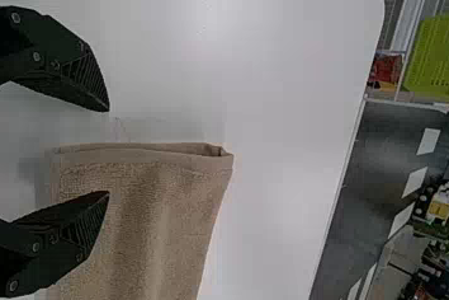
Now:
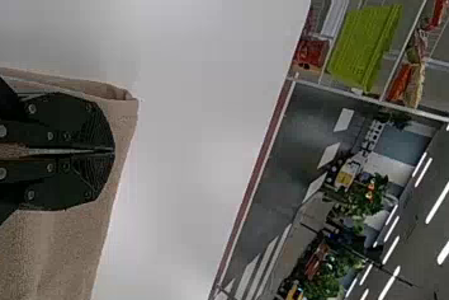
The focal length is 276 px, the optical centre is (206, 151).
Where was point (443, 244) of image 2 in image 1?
out of view
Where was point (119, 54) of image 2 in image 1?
[213, 79]
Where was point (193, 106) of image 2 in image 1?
[275, 124]
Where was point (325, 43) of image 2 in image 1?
[397, 59]
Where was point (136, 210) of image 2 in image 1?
[226, 228]
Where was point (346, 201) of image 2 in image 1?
[446, 237]
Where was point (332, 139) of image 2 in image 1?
[417, 163]
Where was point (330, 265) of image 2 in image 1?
out of view
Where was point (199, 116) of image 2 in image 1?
[281, 134]
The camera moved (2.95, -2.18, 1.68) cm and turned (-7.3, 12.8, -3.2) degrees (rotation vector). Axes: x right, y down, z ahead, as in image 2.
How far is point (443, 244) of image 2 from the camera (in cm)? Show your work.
In image 1: out of view, so can't triangulate
Depth by eye ~ 539.6 cm
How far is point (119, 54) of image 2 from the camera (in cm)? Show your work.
In image 1: (213, 79)
Lens distortion: small
Without the rotation = (213, 79) rotated by (7.3, -12.8, 3.2) degrees = (155, 37)
Shift in x = 155 - 119 = 36 px
Pixels from centre = 155 - 206 = -51 px
Depth = (focal length * move right - pixels from centre * move ahead) / shift = (276 * 2.95 - (-51) * 1.68) / 36 = (814.2 - (-85.68)) / 36 = 899.88 / 36 = 25.0 cm
